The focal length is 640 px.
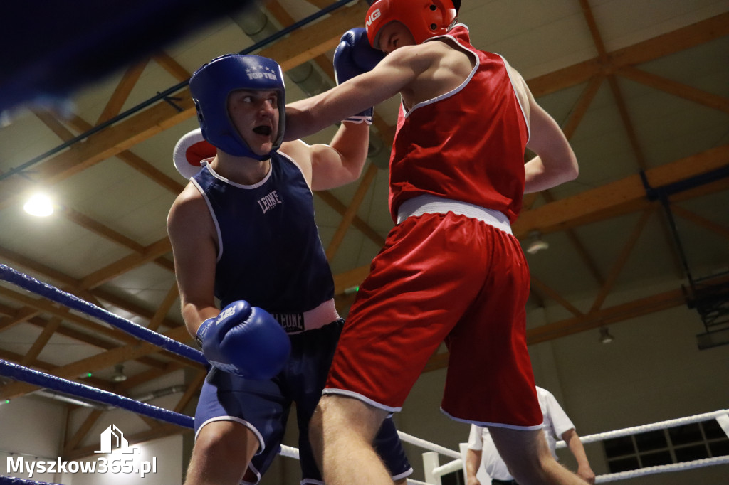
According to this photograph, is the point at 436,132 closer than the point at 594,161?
Yes

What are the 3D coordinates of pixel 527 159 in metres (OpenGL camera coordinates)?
(1.93, 0.98, -7.54)

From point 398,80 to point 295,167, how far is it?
1.41ft

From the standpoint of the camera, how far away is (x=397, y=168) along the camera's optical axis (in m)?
1.49

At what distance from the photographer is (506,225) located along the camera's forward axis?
147 cm

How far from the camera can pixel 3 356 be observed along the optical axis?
34.2ft

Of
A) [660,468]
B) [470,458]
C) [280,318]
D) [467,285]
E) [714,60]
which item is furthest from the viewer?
[714,60]

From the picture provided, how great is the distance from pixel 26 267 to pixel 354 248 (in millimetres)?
4349

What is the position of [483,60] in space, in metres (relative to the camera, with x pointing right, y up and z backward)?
(0.29, 0.44, -1.53)

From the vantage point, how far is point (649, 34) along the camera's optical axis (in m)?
6.18

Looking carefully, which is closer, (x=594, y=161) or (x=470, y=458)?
(x=470, y=458)

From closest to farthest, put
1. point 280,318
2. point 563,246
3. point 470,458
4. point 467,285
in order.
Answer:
1. point 467,285
2. point 280,318
3. point 470,458
4. point 563,246

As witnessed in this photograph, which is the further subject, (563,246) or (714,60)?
(563,246)

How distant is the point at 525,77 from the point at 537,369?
544 centimetres

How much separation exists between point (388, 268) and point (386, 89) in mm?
389

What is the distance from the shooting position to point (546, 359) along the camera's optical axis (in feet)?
34.1

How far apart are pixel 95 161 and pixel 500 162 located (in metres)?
5.21

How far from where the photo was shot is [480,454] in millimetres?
3697

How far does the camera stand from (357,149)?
1.91 m

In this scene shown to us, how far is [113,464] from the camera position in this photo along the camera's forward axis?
440 inches

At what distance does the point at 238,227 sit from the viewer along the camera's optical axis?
1.52m

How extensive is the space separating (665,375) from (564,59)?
5.48 meters

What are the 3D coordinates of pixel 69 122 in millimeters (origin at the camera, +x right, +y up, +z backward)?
(-2886, 1173, -6227)
